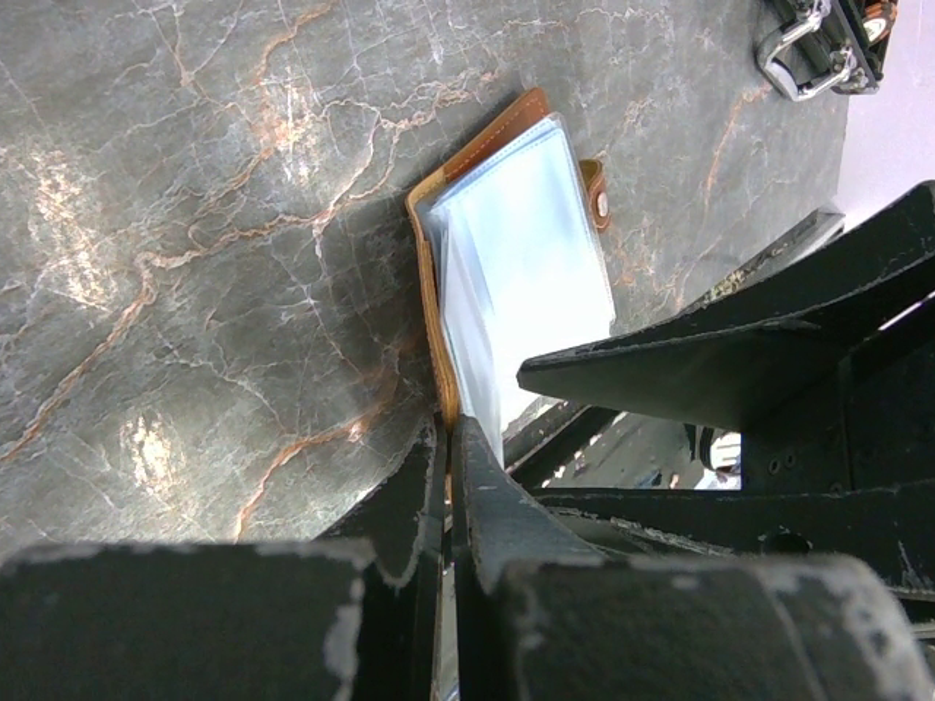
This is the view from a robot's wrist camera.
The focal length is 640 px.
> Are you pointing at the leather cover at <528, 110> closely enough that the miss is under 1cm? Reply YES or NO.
NO.
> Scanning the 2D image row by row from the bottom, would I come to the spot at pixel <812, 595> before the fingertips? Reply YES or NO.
YES.
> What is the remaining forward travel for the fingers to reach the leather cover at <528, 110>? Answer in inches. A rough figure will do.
The approach-axis offset between the TCP and the leather cover at <528, 110> is 5in.
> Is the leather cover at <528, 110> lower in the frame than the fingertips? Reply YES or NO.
NO.
